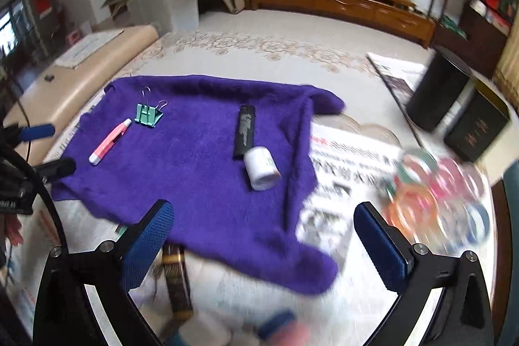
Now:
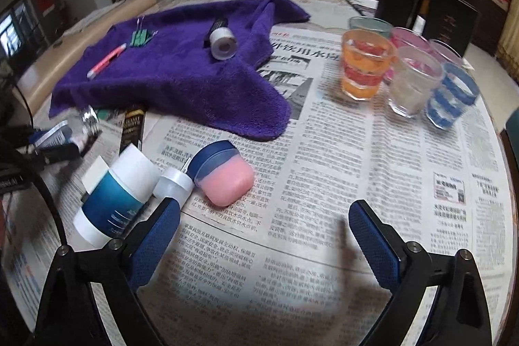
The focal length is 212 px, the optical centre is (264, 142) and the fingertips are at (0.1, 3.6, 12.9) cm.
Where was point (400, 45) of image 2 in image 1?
[441, 195]
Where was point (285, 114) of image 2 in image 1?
[335, 277]
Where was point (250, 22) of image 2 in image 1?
[284, 123]
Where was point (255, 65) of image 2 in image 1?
[301, 208]
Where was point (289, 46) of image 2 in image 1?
[329, 166]
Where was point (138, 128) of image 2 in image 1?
[185, 279]
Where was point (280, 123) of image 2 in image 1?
[330, 284]
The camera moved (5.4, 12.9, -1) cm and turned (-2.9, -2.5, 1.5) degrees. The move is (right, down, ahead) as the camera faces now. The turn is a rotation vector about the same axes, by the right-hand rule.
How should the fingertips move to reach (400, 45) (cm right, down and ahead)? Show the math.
Match in image 1: (441, 195)
Lens distortion: too large to triangulate
Depth by eye: about 15.0 cm
Right of the camera: about 12.5 cm
Down from the camera: about -8.8 cm
Offset = (right, down, depth) - fingertips = (12.5, -8.8, 15.0) - (0.1, 3.6, 12.9) = (12.4, -12.4, 2.1) cm
Between the fingers? no
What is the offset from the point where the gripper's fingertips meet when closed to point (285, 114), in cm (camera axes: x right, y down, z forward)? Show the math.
Match in image 1: (335, 277)
Lens distortion: too large to triangulate
Depth by eye: about 16.0 cm
Right of the camera = (x - centre x) * depth / focal length = (285 - 264) * 16.0 / 212 = 1.6 cm
Down from the camera = (y - centre y) * depth / focal length = (114 - 142) * 16.0 / 212 = -2.1 cm
Offset = (right, down, depth) - fingertips = (1.6, -2.1, 16.0) - (0.1, 3.6, 12.9) = (1.5, -5.7, 3.1) cm
Between the fingers? no
